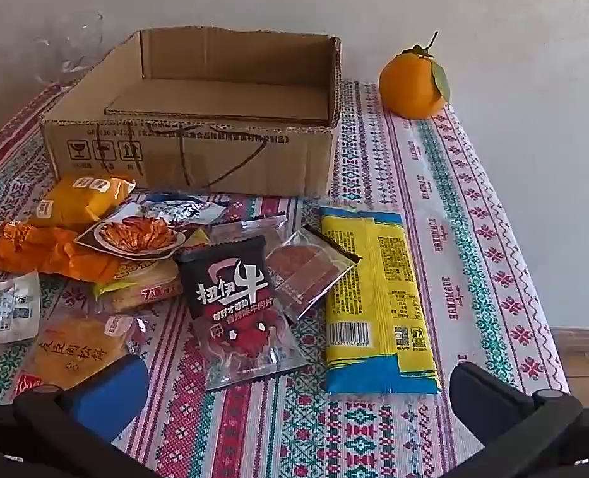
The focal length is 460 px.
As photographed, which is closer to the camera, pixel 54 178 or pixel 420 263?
pixel 420 263

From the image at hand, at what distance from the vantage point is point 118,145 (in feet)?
1.179

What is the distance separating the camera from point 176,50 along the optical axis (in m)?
0.546

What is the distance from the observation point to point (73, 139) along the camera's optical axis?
0.356 meters

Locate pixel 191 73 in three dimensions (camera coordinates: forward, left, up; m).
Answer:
(0.566, 0.132, 0.212)

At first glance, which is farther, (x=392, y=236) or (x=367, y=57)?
(x=367, y=57)

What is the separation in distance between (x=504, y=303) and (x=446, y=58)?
40.0 cm

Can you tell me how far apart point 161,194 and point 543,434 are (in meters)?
0.366

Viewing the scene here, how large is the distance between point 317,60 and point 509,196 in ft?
1.291

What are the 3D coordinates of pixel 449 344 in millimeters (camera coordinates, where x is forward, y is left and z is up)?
(287, -100, -68)

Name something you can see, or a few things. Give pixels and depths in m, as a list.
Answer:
- long yellow packet (379, 301): 0.297 m
- black packet (240, 311): 0.265 m

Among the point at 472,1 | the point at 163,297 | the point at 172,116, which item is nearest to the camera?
the point at 163,297

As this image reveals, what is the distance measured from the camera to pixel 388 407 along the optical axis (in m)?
0.250

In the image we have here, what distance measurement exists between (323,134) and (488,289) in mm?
169

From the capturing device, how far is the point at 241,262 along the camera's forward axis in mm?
282

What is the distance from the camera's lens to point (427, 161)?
18.55 inches

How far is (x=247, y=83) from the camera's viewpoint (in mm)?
567

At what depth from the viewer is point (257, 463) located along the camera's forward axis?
220 mm
